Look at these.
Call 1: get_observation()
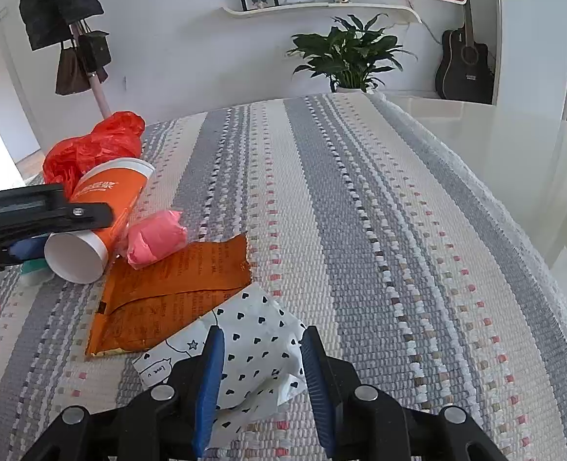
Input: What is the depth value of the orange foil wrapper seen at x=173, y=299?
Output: 6.8 inches
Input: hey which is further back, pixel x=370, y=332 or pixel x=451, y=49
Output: pixel x=451, y=49
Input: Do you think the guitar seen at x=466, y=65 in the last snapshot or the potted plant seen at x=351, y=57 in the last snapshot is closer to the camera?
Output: the potted plant
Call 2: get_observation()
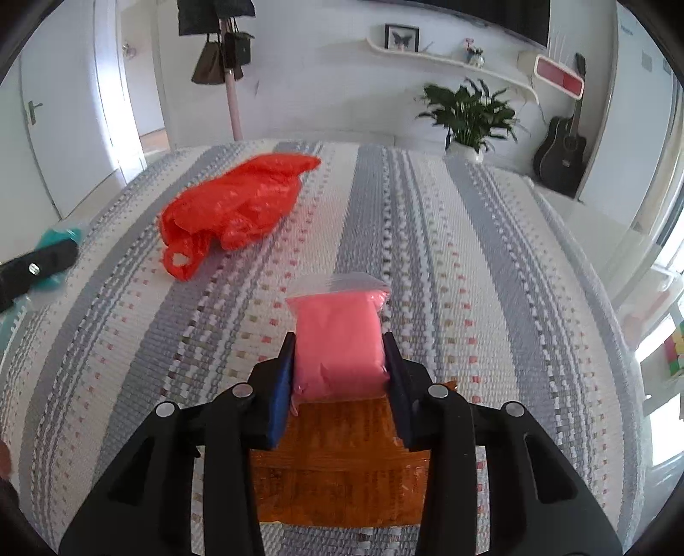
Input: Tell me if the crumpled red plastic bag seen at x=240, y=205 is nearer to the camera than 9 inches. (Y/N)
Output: Y
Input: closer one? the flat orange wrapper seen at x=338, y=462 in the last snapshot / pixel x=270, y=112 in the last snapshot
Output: the flat orange wrapper seen at x=338, y=462 in the last snapshot
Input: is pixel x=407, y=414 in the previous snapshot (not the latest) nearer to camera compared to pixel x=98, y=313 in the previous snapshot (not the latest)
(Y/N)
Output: Y
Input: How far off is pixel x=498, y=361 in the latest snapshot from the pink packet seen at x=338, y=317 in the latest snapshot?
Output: 4.4 inches
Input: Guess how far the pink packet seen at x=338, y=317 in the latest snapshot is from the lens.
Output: 4.4 inches
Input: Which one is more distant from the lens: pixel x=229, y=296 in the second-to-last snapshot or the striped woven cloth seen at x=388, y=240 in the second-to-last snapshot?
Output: the striped woven cloth seen at x=388, y=240 in the second-to-last snapshot
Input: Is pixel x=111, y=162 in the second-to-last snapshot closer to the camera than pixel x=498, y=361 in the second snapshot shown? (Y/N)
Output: N
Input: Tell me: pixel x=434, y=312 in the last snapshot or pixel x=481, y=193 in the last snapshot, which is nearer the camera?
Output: pixel x=434, y=312 in the last snapshot
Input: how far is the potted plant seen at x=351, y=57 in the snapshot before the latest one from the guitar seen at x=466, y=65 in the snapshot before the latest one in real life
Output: 32.6 inches
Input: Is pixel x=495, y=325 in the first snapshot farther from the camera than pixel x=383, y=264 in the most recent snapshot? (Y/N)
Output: N
